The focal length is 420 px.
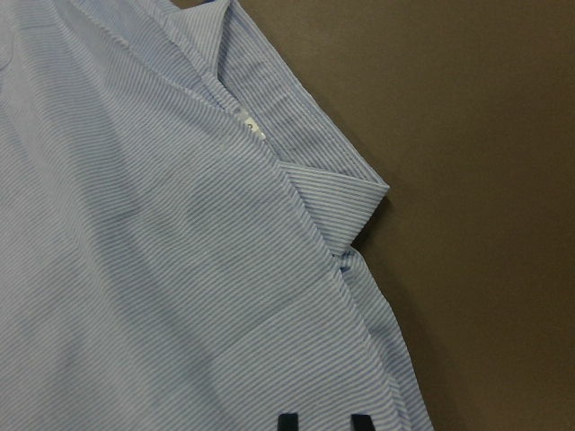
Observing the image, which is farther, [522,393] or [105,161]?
[105,161]

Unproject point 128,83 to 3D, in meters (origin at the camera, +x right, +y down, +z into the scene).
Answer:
(-0.104, -0.085, 0.272)

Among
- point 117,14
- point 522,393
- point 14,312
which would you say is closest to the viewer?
point 522,393

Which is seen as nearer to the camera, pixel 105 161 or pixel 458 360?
pixel 458 360

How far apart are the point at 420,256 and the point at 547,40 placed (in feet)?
0.469

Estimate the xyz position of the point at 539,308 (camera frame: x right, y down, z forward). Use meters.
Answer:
(0.130, 0.049, 0.215)

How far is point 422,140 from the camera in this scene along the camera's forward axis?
0.239m

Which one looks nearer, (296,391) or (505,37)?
(296,391)

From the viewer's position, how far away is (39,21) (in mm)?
294

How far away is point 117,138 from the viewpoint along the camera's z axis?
0.866 ft

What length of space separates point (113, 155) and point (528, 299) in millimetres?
253

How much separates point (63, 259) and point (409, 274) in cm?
21.0

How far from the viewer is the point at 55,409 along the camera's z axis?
0.792 ft

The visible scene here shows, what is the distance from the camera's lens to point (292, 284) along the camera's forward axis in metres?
0.229

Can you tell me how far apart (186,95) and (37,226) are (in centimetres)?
12.9

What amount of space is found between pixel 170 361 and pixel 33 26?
25.2 cm

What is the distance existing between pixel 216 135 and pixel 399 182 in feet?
0.365

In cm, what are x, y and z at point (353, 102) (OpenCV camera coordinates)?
(3.9, -6.7, 25.0)

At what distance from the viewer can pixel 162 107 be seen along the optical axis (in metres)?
0.264

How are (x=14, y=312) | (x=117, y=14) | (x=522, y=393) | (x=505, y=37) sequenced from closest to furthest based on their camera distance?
1. (x=522, y=393)
2. (x=505, y=37)
3. (x=14, y=312)
4. (x=117, y=14)

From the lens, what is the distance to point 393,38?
25.1 centimetres

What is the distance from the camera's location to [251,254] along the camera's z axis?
0.237 metres

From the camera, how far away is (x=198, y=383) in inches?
9.01
